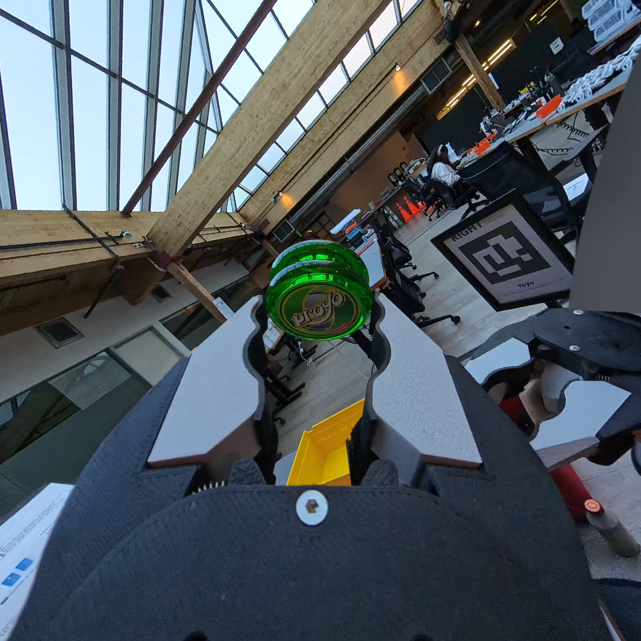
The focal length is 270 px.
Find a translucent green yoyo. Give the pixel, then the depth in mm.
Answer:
(317, 294), 131 mm

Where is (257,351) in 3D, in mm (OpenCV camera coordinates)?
(-24, 12, 102)

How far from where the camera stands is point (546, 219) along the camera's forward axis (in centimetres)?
166.3

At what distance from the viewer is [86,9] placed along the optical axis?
341.3cm

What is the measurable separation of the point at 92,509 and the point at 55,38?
5.62 m

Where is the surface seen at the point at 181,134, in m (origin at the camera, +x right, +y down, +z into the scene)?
(-2.107, -2.813, 4.064)

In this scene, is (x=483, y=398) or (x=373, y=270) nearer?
(x=483, y=398)

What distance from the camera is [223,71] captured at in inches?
145.35

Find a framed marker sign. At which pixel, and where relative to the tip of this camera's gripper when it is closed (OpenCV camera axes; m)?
(503,263), offset (0.478, -0.134, 0.550)

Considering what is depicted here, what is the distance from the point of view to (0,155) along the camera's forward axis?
10.030 feet

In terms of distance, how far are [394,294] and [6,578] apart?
2.34 meters

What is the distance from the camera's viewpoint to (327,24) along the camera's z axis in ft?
10.96

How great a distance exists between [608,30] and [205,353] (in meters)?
6.39

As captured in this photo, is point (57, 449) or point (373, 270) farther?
point (57, 449)

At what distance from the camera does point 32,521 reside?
1.712ft

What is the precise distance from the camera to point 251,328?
4.19 inches

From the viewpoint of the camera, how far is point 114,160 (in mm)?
4389

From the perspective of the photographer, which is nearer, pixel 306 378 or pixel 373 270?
pixel 373 270

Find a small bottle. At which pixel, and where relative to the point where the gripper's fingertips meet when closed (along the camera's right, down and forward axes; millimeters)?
(607, 534), offset (829, 632, 625)

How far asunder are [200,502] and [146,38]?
677.4cm
